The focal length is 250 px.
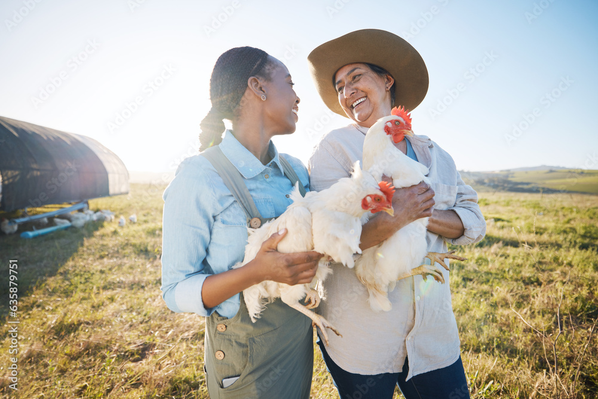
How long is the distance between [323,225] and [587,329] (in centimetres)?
457

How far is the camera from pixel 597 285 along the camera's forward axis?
4332mm

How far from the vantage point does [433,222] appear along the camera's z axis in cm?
184

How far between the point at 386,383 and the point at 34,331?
192 inches

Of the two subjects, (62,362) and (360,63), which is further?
(62,362)

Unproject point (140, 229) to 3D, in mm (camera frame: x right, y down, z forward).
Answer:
(-5620, 1062, 8789)

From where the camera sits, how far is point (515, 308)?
155 inches

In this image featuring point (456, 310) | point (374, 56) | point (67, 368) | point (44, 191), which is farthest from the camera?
point (44, 191)

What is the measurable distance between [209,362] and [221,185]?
43.7 inches

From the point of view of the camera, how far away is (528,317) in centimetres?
376

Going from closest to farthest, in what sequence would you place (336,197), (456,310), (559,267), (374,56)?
(336,197)
(374,56)
(456,310)
(559,267)

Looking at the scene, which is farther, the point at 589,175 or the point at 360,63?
the point at 589,175

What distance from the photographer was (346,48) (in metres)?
2.40

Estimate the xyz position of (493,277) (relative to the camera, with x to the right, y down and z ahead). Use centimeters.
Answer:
(393, 158, 500)

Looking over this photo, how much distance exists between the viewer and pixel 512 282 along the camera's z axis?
15.6 ft

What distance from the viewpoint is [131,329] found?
12.3ft

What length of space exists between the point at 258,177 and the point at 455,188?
1.56m

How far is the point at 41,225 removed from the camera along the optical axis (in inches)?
351

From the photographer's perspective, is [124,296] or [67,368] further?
[124,296]

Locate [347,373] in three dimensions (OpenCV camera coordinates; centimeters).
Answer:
(34, 120, 170)

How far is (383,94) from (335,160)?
954 millimetres

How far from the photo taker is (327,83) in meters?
2.82

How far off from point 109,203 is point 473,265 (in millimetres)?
17308
